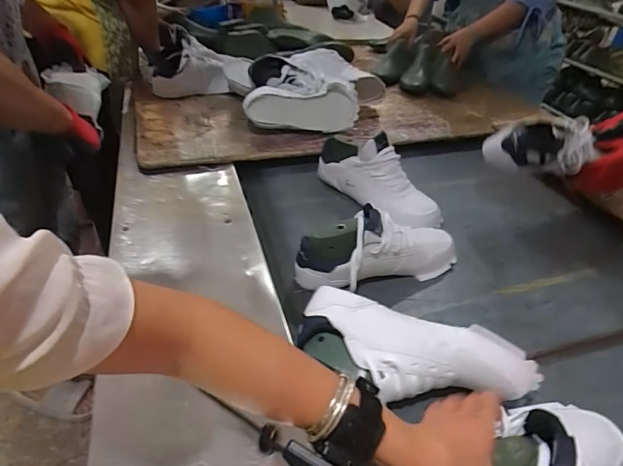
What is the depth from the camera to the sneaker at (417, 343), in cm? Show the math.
Opposite edges: (301, 327), (536, 389)
Real size parallel to the image plane ≈ 30.6 cm
Size in the image = √((536 - 301)² + (389 - 327)²) = 243 px
Focal length ≈ 400 px
Distance from the camera = focal length × real size / size in the image = 400 × 30.6 / 243 = 50.4 cm
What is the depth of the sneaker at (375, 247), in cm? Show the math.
Opposite edges: (295, 261), (452, 238)
Real size parallel to the image plane ≈ 26.4 cm
Size in the image = √((452 - 295)² + (261 - 238)²) = 159 px
Distance from the camera = focal length × real size / size in the image = 400 × 26.4 / 159 = 66.4 cm
